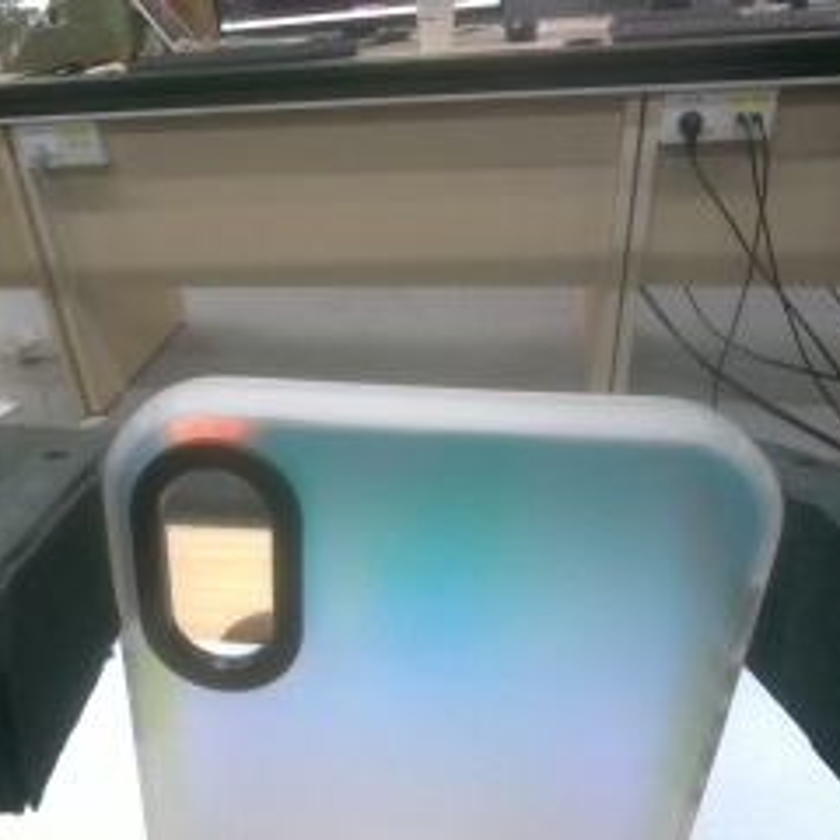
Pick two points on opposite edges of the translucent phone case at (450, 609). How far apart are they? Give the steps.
Real size ~ 6.9 cm
Endpoints: (120, 609), (757, 609)
Size in the image = 757 - 120 = 637 px
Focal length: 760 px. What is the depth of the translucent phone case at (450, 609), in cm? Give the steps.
Distance = focal length * real size / size in the image = 760 * 6.9 / 637 = 8.2 cm
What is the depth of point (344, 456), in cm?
7.6
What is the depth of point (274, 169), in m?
1.457
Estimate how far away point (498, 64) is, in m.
0.971
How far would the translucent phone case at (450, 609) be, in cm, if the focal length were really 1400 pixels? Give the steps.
Distance = focal length * real size / size in the image = 1400 * 6.9 / 637 = 15.2 cm
